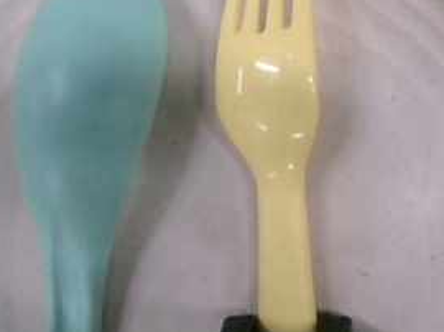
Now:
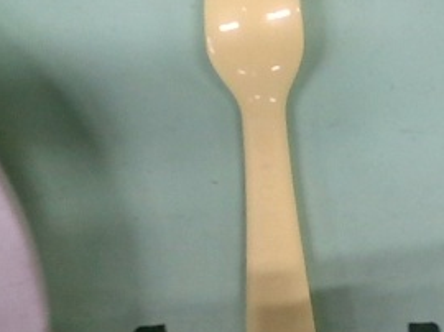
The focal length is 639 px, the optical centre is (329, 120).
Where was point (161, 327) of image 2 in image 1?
on the gripper
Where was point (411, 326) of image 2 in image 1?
on the gripper
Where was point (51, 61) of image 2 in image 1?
out of view
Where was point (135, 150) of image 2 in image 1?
out of view
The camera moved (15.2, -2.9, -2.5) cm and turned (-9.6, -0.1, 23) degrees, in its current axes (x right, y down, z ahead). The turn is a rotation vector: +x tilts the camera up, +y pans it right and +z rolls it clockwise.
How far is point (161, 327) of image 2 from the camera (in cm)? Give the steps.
In image 1: it moves with the camera, so can't triangulate
Depth by eye ≈ 15.4 cm
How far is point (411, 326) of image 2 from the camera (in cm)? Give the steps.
In image 1: it moves with the camera, so can't triangulate
Depth by eye ≈ 15.1 cm
